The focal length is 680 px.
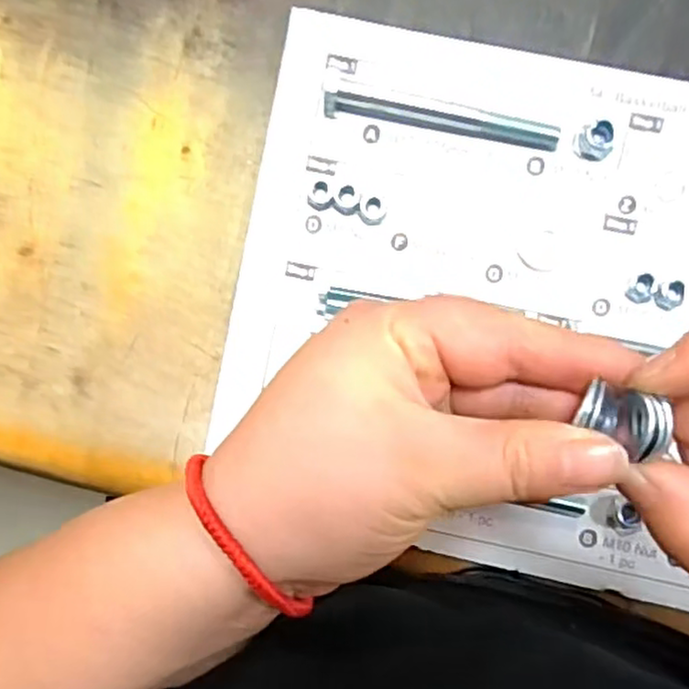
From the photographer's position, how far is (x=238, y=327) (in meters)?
0.344

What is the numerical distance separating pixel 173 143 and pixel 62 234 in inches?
2.84

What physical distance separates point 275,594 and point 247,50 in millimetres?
276

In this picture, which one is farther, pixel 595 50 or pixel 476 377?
pixel 595 50

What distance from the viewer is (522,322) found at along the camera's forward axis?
19.7cm

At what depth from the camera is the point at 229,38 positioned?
362mm

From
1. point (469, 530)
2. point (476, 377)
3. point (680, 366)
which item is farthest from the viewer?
point (469, 530)

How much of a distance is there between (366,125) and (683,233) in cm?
15.8

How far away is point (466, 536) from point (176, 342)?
17.7 centimetres

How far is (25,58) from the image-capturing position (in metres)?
0.363

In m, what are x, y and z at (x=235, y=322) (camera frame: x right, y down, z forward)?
(-0.055, -0.008, 0.345)

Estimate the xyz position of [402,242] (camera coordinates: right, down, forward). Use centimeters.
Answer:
(2.7, -4.6, 34.6)

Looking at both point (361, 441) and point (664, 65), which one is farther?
point (664, 65)

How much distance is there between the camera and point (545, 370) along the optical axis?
0.639 ft

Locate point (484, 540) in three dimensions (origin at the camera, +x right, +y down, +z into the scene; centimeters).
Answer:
(7.0, 9.9, 32.9)

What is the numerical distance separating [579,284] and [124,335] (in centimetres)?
22.7

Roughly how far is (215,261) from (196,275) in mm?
12

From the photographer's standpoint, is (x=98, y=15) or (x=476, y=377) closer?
(x=476, y=377)

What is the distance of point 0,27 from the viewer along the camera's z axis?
364 mm

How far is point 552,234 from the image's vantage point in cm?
34.7

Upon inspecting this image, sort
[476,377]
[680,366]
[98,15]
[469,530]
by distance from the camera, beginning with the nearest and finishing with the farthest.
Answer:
[680,366], [476,377], [469,530], [98,15]

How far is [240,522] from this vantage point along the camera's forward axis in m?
0.180

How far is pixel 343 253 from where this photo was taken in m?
0.345
